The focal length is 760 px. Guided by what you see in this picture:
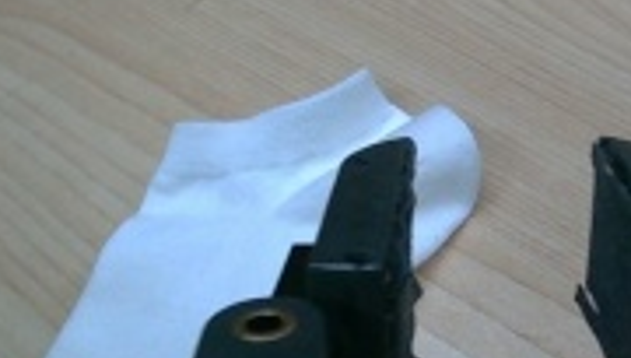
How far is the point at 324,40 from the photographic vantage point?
0.254 m

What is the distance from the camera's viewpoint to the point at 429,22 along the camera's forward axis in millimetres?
244

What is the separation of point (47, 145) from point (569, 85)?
0.164 metres

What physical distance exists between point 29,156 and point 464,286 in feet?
0.495

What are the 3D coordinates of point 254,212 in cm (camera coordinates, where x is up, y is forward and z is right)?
(-0.9, 21.0, -1.5)

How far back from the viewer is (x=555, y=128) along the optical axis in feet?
0.657

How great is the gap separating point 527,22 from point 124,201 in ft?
0.433

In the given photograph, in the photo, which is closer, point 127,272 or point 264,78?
point 127,272

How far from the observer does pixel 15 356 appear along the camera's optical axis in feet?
0.676

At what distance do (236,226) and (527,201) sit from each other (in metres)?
0.077

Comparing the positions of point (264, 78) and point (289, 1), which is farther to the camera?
point (289, 1)

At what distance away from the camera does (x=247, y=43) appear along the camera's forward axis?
264mm

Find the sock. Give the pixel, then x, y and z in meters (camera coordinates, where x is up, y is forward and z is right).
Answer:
(208,243), at (-0.017, 0.209, -0.027)

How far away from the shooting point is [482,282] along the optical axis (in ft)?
0.581

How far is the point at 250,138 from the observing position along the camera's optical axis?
21.8 centimetres

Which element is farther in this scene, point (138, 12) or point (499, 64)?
point (138, 12)

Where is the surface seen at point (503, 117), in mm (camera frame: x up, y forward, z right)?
(17, 208, 53)

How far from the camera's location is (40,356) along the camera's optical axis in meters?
0.204
